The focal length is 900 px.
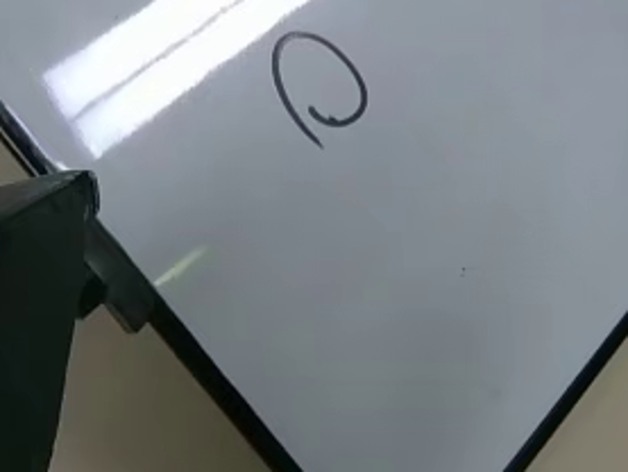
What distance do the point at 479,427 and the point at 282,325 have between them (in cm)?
5.9

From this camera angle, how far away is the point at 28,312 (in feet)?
0.271

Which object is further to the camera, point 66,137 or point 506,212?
point 506,212

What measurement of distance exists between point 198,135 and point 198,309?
0.042 meters

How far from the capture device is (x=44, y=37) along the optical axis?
0.674 ft

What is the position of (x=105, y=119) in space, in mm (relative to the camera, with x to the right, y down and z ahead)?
(-49, -28, 209)

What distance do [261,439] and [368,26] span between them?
0.363 feet

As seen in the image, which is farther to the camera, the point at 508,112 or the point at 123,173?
the point at 508,112

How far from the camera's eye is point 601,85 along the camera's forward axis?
0.267 m

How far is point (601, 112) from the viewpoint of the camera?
10.44 inches

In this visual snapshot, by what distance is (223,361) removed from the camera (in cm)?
21.2

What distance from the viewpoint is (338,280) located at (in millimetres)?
226

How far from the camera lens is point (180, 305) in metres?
0.210

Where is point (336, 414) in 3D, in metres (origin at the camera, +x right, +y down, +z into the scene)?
(0.005, 0.043, 0.221)

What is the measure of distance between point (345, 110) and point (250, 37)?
1.24 inches

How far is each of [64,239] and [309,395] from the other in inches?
5.20

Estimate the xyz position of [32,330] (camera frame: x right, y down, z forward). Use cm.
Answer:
(-2.6, 0.9, 8.4)

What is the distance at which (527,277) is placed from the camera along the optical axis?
246 mm

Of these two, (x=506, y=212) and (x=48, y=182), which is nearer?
(x=48, y=182)

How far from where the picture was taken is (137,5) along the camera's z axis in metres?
0.215

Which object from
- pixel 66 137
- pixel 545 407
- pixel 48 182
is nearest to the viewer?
pixel 48 182

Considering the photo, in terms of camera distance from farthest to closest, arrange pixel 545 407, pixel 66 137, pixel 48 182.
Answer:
pixel 545 407
pixel 66 137
pixel 48 182

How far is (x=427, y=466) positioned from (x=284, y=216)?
0.071m
